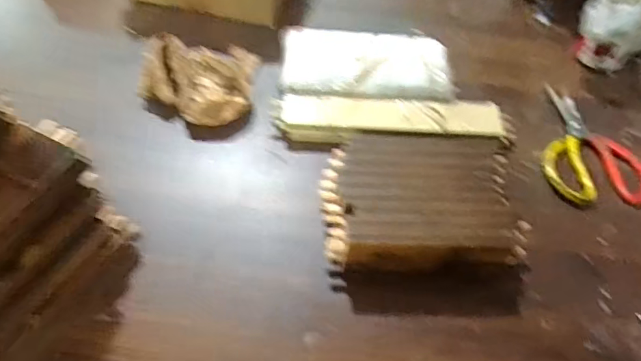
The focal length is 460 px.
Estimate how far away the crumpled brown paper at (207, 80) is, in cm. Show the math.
Endpoints: (141, 69), (252, 89)
Physical size ≈ 15.1 cm
Size in pixels = sqrt((252 - 141)^2 + (89 - 69)^2) = 113 px
Depth = focal length * physical size / size in pixels = 460 * 15.1 / 113 = 61.5 cm
